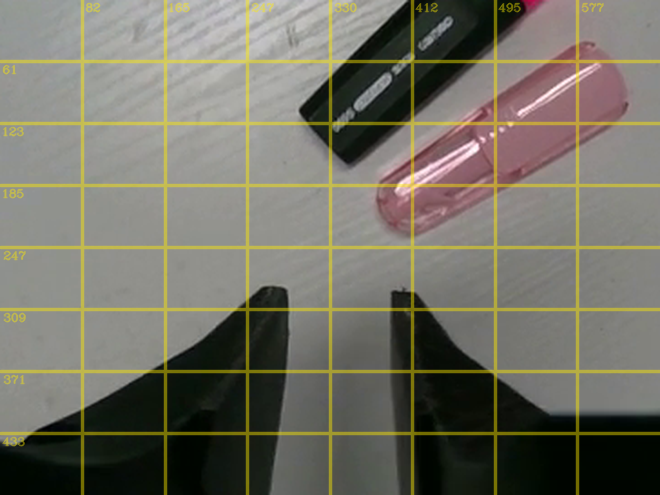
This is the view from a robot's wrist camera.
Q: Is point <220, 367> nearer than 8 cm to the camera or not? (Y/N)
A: N.
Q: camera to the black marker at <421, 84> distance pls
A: 21.4 cm.
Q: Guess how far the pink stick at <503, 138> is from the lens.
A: 21.7 cm.
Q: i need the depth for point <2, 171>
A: 23.0 cm.
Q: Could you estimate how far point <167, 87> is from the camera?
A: 22.6 cm.
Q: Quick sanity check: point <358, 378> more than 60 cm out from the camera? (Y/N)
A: N.
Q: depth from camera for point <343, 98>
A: 21.5 cm.
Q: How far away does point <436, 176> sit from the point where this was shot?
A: 22.0 cm.
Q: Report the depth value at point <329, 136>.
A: 21.8 cm.
